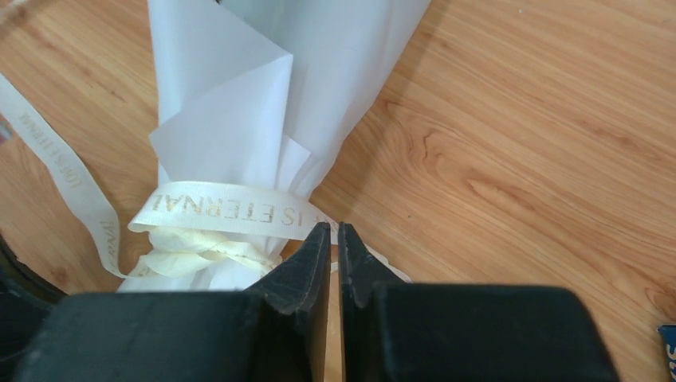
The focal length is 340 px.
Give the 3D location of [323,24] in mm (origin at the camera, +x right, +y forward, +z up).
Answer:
(-7, 208, 101)

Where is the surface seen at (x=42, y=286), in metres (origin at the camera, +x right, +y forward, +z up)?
(-0.168, 0.195, -0.056)

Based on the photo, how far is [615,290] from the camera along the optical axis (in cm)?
21.3

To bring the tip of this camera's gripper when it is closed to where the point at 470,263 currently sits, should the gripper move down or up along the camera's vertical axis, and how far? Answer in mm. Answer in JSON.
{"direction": "down", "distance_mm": 32}

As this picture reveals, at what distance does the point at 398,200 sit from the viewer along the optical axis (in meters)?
0.245

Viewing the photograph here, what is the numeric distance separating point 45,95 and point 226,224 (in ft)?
0.915

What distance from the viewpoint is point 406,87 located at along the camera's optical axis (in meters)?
0.265

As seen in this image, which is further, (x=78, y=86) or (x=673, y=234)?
(x=78, y=86)

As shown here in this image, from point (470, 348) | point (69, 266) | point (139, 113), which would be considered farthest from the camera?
point (139, 113)

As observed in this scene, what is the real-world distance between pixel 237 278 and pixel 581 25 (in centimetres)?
30.8

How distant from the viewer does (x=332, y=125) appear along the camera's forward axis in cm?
20.2

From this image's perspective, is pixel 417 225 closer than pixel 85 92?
Yes

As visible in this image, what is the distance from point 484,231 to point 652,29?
0.201 m

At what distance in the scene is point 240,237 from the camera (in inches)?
6.85

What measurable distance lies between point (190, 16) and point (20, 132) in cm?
24.8

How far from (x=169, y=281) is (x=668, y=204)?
1.037 feet

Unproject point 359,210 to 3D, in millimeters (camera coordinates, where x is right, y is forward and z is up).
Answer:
(18, 247, -15)

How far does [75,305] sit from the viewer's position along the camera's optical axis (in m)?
0.033

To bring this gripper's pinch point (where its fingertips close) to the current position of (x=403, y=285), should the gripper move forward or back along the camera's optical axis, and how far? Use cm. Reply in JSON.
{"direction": "back", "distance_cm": 11.4}

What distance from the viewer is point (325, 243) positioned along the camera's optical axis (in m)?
0.118

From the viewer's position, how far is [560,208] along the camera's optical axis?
230mm

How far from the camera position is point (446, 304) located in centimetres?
3.3

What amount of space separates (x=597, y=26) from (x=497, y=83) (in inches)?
3.50

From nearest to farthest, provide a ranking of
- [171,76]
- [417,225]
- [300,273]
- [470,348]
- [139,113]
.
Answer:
[470,348], [300,273], [171,76], [417,225], [139,113]

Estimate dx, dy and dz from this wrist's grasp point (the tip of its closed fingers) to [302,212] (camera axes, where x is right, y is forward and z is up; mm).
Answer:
(-11, 30, 6)

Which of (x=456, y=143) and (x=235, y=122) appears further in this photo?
(x=456, y=143)

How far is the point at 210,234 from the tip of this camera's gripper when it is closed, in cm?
6.1
